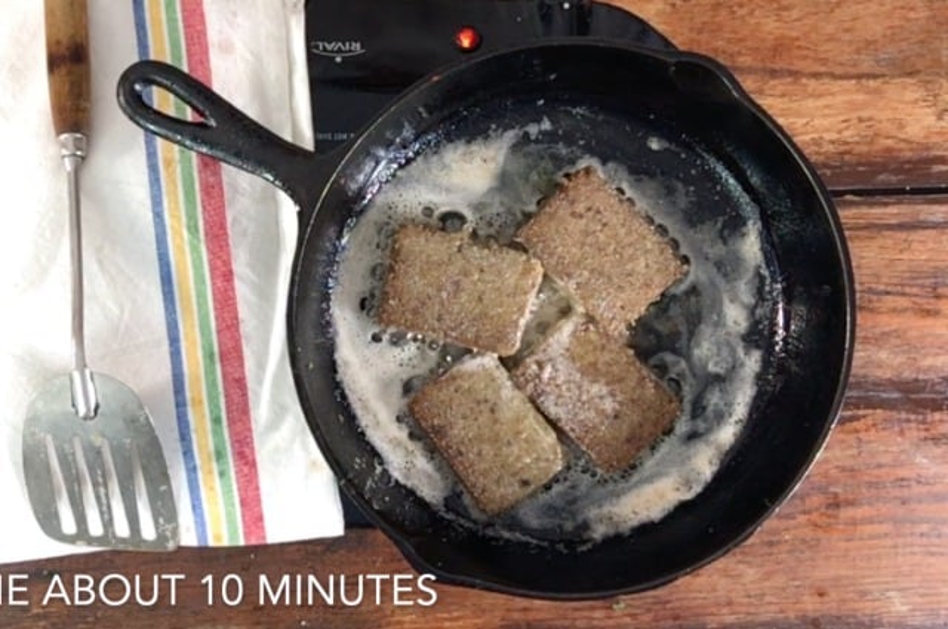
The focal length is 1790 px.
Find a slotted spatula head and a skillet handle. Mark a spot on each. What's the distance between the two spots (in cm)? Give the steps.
Slotted spatula head: at (98, 469), depth ≈ 87.7 cm
Skillet handle: at (221, 130), depth ≈ 80.6 cm
Offset in the image plane ≈ 17.4 cm
Depth offset = 87.7 − 80.6 = 7.1 cm
Total distance = √(offset in the image plane² + depth offset²) = √(17.4² + 7.1²) = 18.8 cm
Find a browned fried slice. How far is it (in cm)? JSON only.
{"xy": [602, 250], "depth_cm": 88.1}
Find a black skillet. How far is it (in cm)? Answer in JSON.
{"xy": [611, 135], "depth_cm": 90.2}
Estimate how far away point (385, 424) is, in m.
0.89
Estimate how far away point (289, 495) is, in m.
0.89
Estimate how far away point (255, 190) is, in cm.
89.2
